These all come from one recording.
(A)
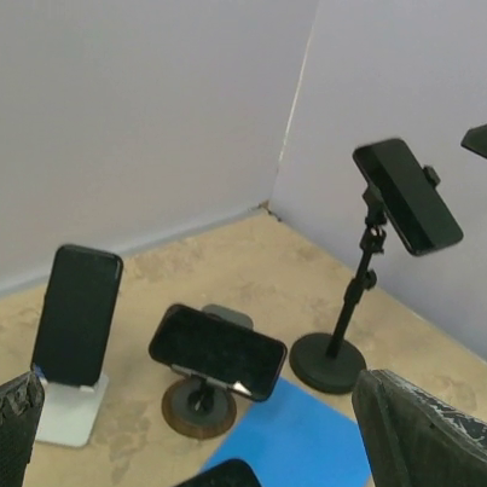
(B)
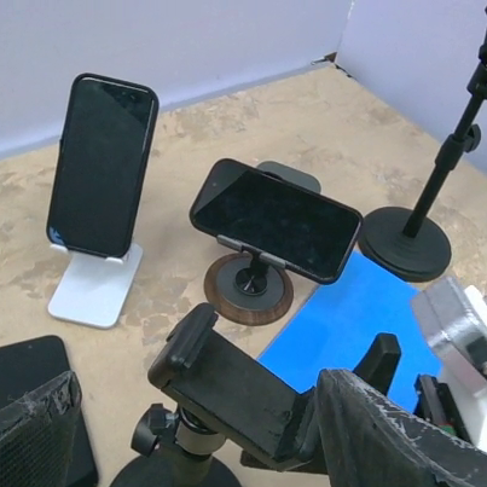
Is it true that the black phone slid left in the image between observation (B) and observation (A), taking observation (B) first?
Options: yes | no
yes
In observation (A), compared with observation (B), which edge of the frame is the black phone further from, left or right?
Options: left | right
right
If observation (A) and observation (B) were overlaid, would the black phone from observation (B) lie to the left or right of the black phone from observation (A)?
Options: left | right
right
